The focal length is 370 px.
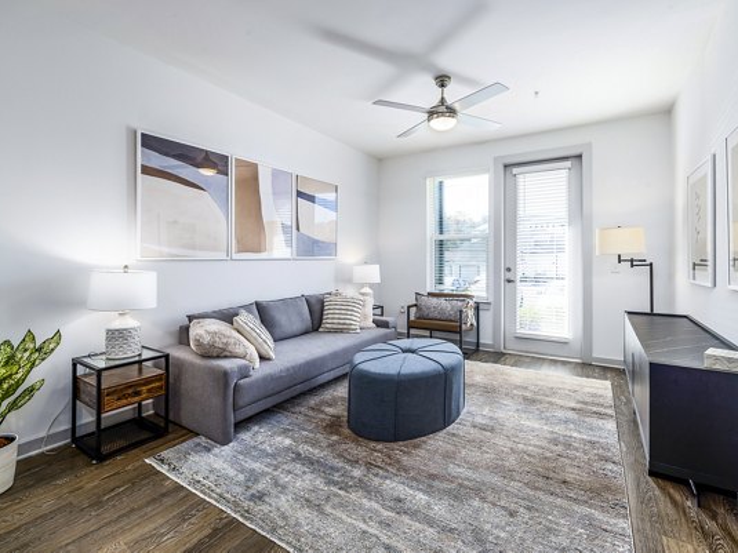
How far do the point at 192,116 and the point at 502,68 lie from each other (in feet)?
8.80

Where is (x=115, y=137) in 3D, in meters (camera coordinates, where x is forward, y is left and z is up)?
(2.76, 1.87, 1.03)

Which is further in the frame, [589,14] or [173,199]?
[173,199]

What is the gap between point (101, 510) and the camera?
6.15 ft

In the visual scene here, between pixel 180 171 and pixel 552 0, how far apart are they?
2978mm

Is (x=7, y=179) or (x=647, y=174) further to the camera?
(x=647, y=174)

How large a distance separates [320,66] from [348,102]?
718 mm

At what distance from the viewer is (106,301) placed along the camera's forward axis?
2.37 m

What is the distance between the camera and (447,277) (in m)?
5.39

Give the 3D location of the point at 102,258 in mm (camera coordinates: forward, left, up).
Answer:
(2707, 1917, 131)

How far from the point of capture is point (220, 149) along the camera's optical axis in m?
3.45

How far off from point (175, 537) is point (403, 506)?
1.06m

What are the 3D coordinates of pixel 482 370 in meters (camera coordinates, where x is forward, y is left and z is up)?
(4.02, -1.26, -1.04)

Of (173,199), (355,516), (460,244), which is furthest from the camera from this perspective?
(460,244)

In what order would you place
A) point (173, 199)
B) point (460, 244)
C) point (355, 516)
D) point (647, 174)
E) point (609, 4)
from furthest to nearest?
1. point (460, 244)
2. point (647, 174)
3. point (173, 199)
4. point (609, 4)
5. point (355, 516)

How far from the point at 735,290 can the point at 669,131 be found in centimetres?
273

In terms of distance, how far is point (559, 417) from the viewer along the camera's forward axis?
111 inches

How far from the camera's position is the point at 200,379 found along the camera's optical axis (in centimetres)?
257

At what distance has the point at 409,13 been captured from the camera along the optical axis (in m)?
2.36

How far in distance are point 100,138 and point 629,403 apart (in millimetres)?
4693

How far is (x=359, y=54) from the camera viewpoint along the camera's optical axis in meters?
2.85

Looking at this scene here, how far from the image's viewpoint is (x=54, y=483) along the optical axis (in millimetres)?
2104

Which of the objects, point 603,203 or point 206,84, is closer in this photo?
point 206,84
